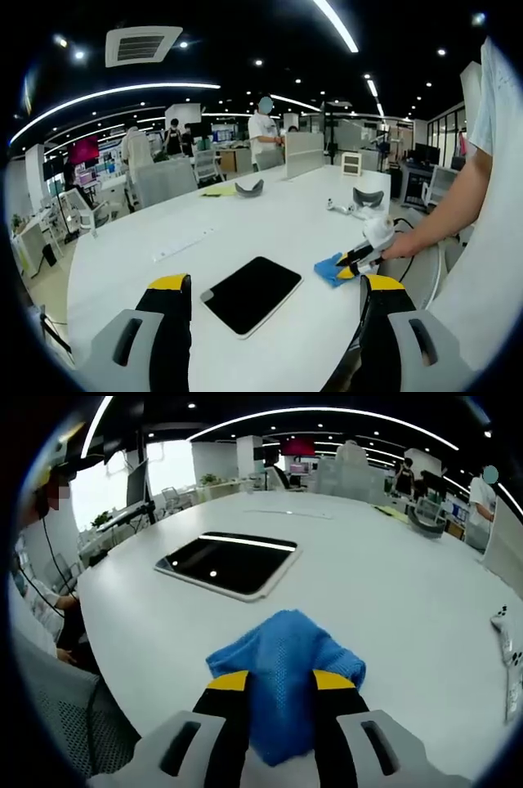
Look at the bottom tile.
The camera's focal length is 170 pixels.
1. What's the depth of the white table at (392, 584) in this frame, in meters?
0.210
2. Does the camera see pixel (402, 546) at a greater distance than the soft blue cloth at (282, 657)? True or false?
true
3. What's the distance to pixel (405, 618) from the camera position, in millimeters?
161
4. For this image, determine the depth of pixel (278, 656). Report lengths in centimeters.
10.7
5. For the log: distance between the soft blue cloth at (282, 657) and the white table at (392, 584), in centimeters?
20.8
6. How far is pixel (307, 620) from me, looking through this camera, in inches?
5.5
